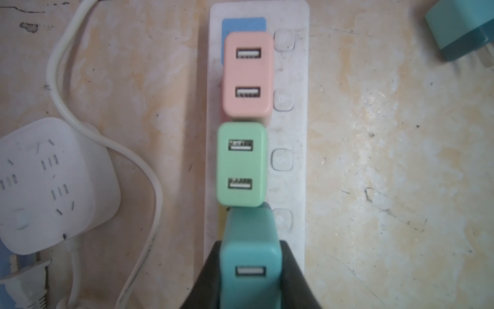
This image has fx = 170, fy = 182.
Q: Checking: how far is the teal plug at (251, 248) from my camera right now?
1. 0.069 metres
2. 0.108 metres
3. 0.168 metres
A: 1. 0.069 metres
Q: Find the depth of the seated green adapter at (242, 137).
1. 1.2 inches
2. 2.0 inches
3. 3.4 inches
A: 3. 3.4 inches
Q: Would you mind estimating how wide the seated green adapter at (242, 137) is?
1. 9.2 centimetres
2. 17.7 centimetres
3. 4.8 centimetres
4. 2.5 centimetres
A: 4. 2.5 centimetres
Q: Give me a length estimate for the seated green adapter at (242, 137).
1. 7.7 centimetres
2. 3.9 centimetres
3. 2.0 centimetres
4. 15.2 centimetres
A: 2. 3.9 centimetres
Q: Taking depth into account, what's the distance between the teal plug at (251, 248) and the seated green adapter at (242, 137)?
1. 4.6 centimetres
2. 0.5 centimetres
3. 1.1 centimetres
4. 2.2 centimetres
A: 1. 4.6 centimetres
